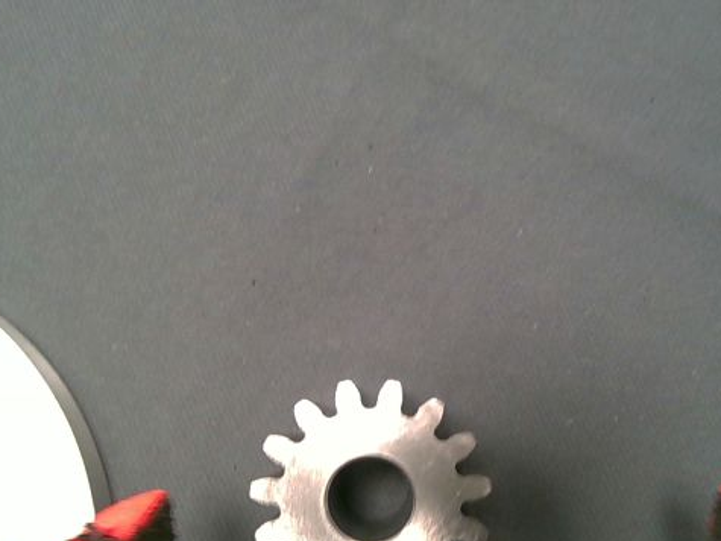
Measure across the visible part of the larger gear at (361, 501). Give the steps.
Physical span: about 3.6 cm
Opposite edges: (258, 501), (463, 501)
Apparent span = 463 - 258 = 205 px
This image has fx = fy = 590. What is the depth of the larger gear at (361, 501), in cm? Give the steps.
Distance = focal length * physical span / apparent span = 590 * 3.6 / 205 = 10.4 cm
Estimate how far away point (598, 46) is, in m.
0.134
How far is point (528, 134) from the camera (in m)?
0.133
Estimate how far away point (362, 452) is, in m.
0.104
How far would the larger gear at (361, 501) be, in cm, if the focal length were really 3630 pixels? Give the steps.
Distance = focal length * physical span / apparent span = 3630 * 3.6 / 205 = 63.7 cm
